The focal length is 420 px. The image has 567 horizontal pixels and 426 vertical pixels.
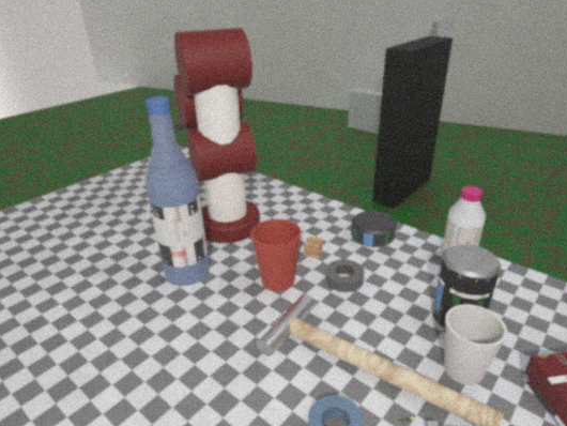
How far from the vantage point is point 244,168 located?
77.2cm

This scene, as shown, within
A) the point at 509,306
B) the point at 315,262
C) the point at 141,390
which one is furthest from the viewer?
the point at 315,262

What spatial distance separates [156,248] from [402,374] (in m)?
0.50

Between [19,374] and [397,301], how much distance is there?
0.54 metres

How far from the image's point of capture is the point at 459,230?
27.52 inches

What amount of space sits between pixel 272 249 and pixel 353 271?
15.9 centimetres

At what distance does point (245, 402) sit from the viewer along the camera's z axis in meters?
0.52

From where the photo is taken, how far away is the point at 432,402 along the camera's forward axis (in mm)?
498

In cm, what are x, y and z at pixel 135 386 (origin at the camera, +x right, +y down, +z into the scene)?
(-18.8, 22.1, 54.2)

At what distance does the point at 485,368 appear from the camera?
51.0 centimetres

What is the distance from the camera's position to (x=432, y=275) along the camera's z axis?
0.72m

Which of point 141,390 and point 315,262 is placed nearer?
point 141,390

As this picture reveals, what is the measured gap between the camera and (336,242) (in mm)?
809

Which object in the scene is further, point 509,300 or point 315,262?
point 315,262

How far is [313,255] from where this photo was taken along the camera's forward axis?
76.4cm

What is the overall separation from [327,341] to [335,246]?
258 mm

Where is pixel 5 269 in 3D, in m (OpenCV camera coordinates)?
(-0.495, 0.101, 0.766)
